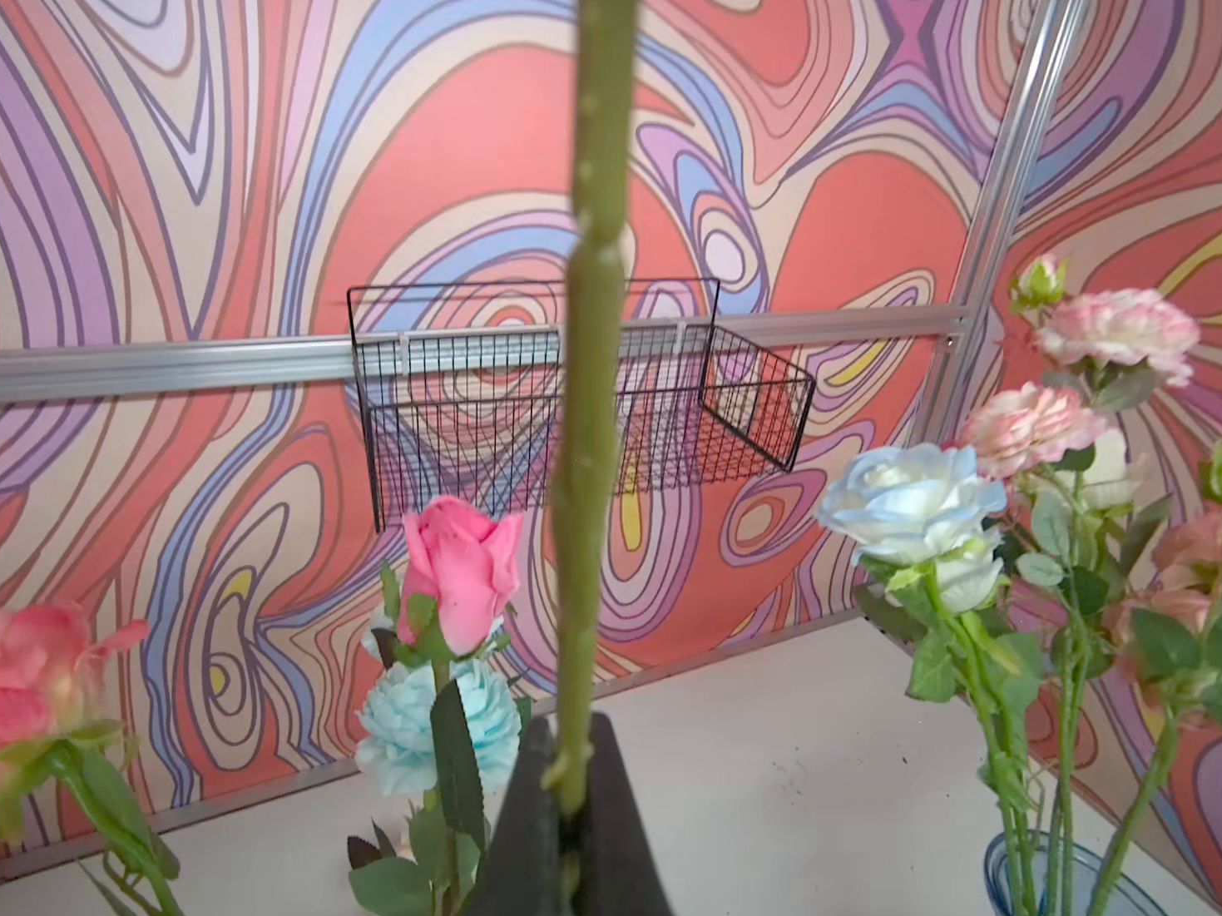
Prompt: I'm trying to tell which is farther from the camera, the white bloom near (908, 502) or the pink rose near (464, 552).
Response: the white bloom

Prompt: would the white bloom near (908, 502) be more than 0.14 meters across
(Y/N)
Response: N

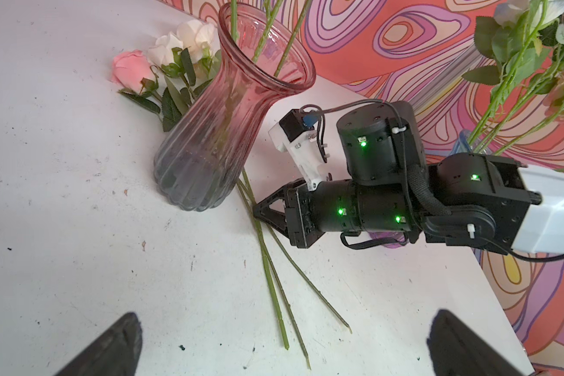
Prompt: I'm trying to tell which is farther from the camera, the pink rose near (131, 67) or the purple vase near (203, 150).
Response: the pink rose

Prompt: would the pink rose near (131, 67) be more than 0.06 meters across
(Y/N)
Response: N

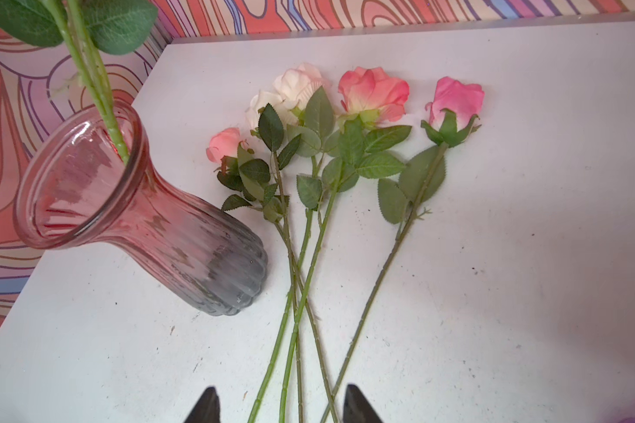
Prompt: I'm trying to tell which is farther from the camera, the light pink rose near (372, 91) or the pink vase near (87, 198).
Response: the light pink rose

